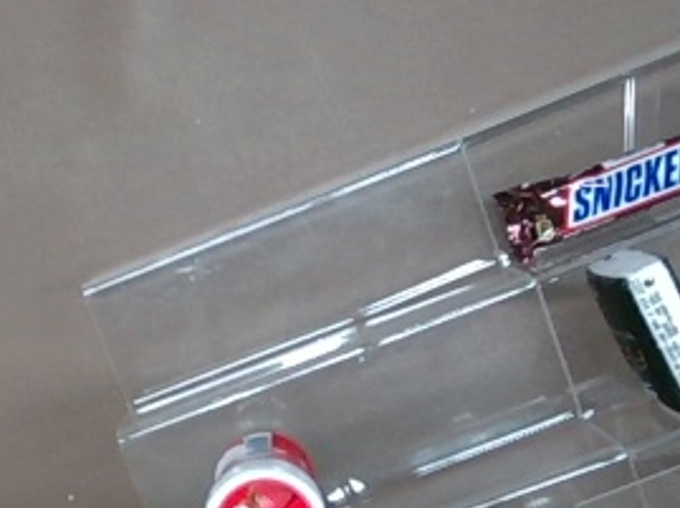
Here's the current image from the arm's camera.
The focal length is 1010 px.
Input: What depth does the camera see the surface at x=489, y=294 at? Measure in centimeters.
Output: 57.2
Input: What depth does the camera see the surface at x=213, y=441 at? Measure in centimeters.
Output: 56.4
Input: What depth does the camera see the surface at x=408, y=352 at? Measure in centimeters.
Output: 57.8
